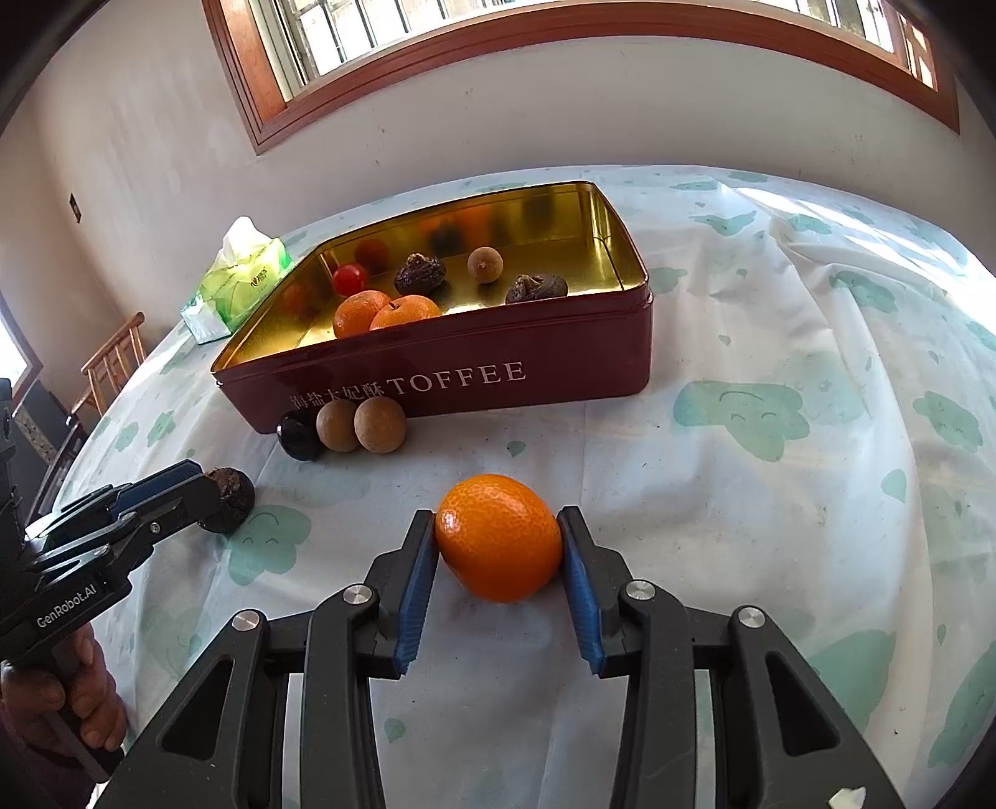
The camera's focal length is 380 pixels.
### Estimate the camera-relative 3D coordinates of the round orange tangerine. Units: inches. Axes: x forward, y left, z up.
[3.9, 0.0, -1.2]

